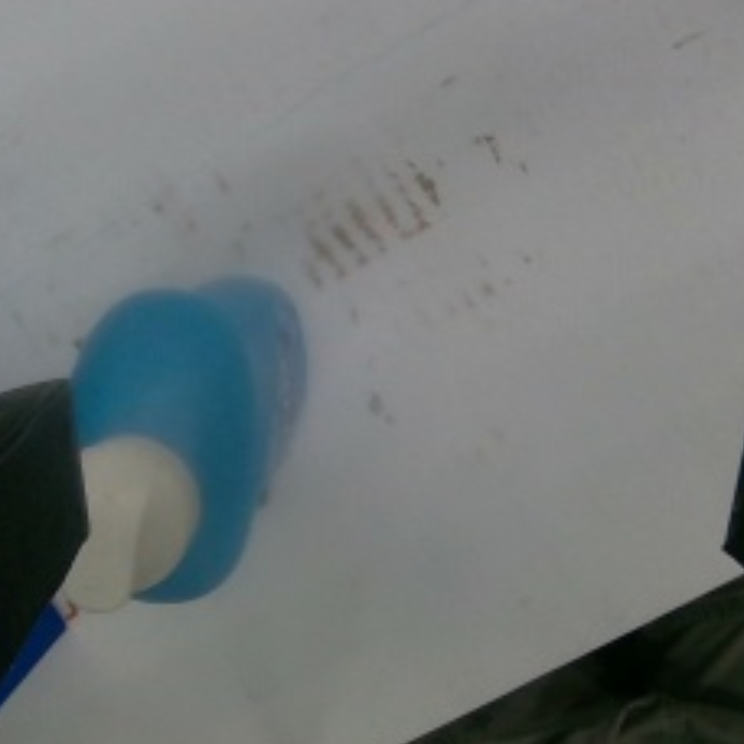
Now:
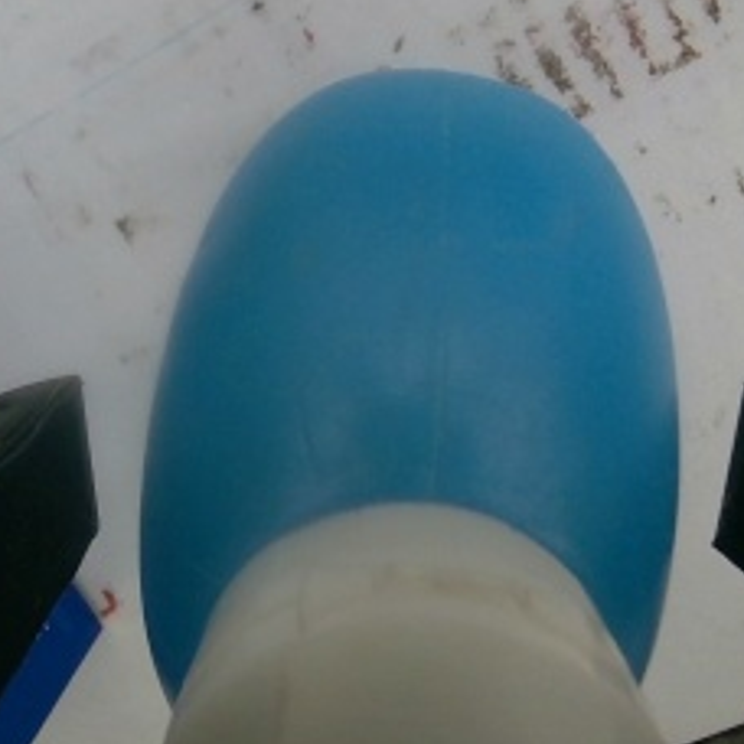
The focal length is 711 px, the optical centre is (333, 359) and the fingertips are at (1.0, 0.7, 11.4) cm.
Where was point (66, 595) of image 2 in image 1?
[49, 602]
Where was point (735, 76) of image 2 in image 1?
[455, 236]
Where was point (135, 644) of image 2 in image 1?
[93, 640]
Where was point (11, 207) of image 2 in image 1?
[5, 335]
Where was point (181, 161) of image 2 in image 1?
[114, 302]
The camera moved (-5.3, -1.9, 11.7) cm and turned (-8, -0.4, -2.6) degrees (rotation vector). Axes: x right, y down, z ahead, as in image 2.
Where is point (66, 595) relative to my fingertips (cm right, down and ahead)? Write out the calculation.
Match in image 1: (49, 602)
Lens distortion: small
Without the rotation = (49, 602) rotated by (8, 0.4, 2.6) degrees = (57, 483)
Shift in y = 483 − 595 = -112 px
Pixels from centre = 483 − 359 = 124 px
Depth = (focal length × move down − pixels from centre × move ahead) ÷ shift = (711 × (-1.9) − 124 × 11.7) ÷ (-112) = (-1350.9 − 1450.8) ÷ (-112) = -2801.7 ÷ (-112) = 25.0 cm
Right of the camera = (x − centre x) × depth ÷ focal length = (66 − 333) × 25.0 ÷ 711 = -9.4 cm
Down from the camera = (y − centre y) × depth ÷ focal length = (595 − 359) × 25.0 ÷ 711 = 8.3 cm
Offset = (right, down, depth) − fingertips = (-9.4, 8.3, 25.0) − (1.0, 0.7, 11.4) = (-10.4, 7.6, 13.6) cm
Between the fingers? no
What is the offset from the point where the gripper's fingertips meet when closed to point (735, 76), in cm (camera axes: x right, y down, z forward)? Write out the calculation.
Match in image 1: (455, 236)
Lens distortion: small
Without the rotation = (455, 236) rotated by (8, 0.4, 2.6) degrees = (472, 136)
Shift in x = 472 − 735 = -263 px
Pixels from centre = 472 − 333 = 139 px
Depth = (focal length × move right − pixels from centre × move ahead) ÷ shift = (711 × (-5.3) − 139 × 11.7) ÷ (-263) = (-3768.3 − 1626.3) ÷ (-263) = -5394.6 ÷ (-263) = 20.5 cm
Right of the camera ≈ 11.7 cm
Down from the camera ≈ -8.3 cm
Offset = (right, down, depth) − fingertips = (11.7, -8.3, 20.5) − (1.0, 0.7, 11.4) = (10.7, -9.0, 9.1) cm
Between the fingers? no
